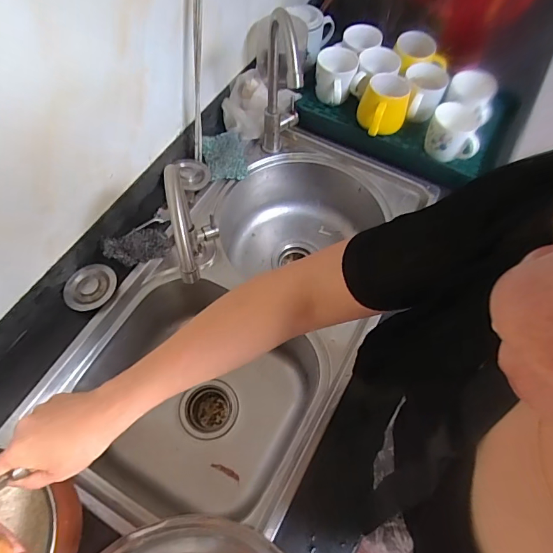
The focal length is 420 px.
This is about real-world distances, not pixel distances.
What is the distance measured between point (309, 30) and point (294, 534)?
35.43 inches

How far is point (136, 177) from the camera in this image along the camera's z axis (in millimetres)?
741

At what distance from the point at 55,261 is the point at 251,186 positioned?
404 mm

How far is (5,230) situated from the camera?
0.555 m

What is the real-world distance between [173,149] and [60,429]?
1.871 ft

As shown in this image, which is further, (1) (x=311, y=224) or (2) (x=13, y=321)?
(1) (x=311, y=224)

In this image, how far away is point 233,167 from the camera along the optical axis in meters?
0.818

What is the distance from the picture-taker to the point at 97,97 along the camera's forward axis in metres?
0.593

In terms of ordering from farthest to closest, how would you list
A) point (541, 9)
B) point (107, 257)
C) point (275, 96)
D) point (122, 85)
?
point (541, 9)
point (275, 96)
point (107, 257)
point (122, 85)

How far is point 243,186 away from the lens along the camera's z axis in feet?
2.820

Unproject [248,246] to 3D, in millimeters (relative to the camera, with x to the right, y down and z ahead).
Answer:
(-62, -65, 920)

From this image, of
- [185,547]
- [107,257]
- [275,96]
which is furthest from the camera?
[275,96]

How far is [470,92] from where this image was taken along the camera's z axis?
0.837 metres

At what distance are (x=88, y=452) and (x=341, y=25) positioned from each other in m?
0.983

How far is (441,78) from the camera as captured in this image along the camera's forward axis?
821 mm

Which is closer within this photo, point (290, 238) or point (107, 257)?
point (107, 257)

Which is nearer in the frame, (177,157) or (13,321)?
(13,321)

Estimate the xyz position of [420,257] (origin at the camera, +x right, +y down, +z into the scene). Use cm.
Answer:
(10.4, -1.4, 30.3)

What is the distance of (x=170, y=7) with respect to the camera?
0.649m

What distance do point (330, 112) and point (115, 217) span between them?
1.599ft

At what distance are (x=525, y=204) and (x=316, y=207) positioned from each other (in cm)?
71.5

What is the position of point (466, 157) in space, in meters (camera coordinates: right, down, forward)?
(0.363, -0.228, 0.798)

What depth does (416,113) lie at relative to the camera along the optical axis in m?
0.821
